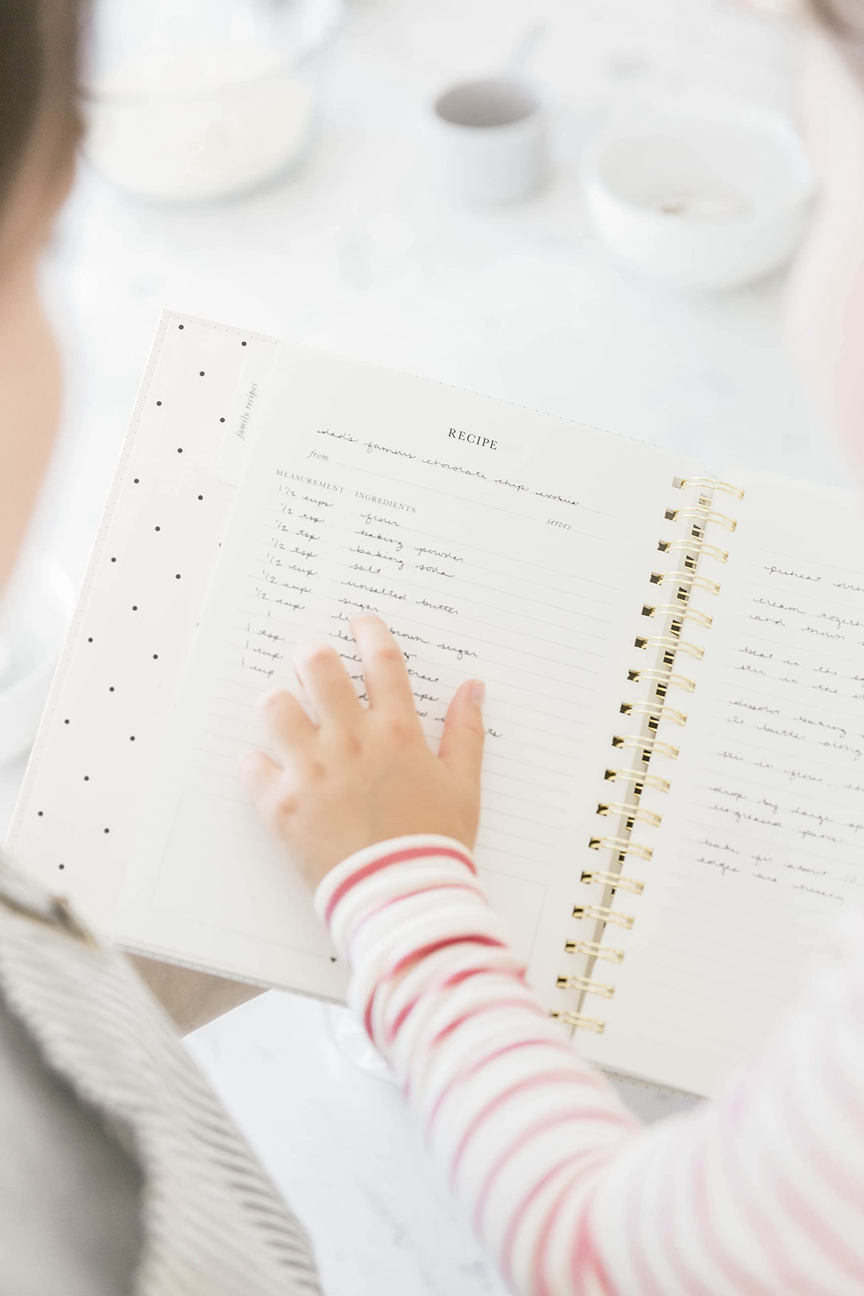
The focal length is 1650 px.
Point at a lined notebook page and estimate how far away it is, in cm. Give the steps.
Position in the image: (452, 600)
Edges: (219, 968), (535, 413)
Size in pixels = √((535 − 219)² + (968 − 413)²) = 639 px
Real size ≈ 23.3 cm
Distance = focal length × real size / size in pixels = 1650 × 23.3 / 639 = 60.2 cm
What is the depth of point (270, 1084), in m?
0.674
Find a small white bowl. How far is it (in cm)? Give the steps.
Position in the image: (698, 191)
Edges: (584, 183), (810, 198)
Size in pixels = √((810 − 584)² + (198 − 183)²) = 226 px
Real size ≈ 10.8 cm
Distance = focal length × real size / size in pixels = 1650 × 10.8 / 226 = 78.8 cm
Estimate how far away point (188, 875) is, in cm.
57.8
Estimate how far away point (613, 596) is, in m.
0.603
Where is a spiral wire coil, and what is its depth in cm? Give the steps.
Position in the image: (645, 741)
Edges: (579, 1029), (707, 477)
Size in pixels = √((707 − 579)² + (1029 − 477)²) = 567 px
Real size ≈ 20.4 cm
Distance = focal length × real size / size in pixels = 1650 × 20.4 / 567 = 59.4 cm
